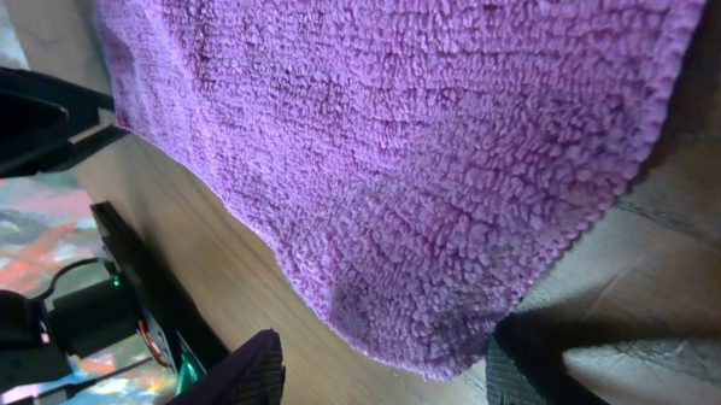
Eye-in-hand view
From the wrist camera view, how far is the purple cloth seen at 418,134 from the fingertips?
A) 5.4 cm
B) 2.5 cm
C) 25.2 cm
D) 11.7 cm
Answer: A) 5.4 cm
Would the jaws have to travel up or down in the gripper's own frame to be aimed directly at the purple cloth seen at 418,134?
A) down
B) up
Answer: B) up
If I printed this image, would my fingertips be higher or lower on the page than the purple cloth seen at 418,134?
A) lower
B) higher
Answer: A) lower
